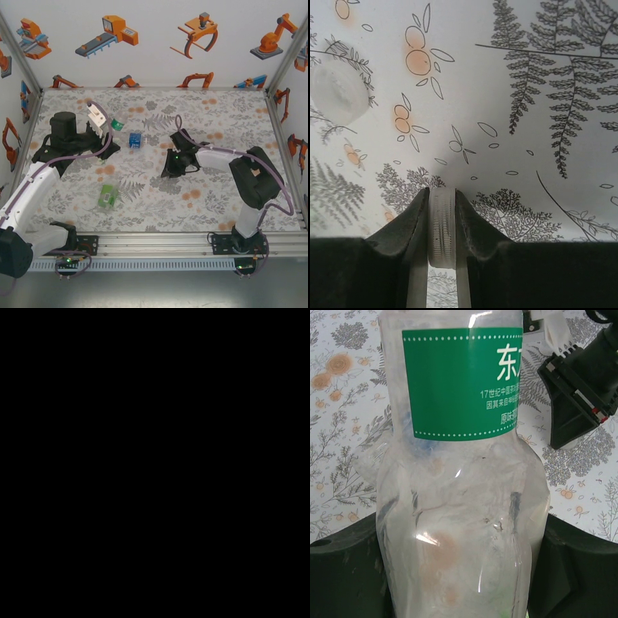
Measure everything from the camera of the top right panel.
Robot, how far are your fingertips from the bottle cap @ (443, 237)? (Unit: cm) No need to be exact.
3 centimeters.

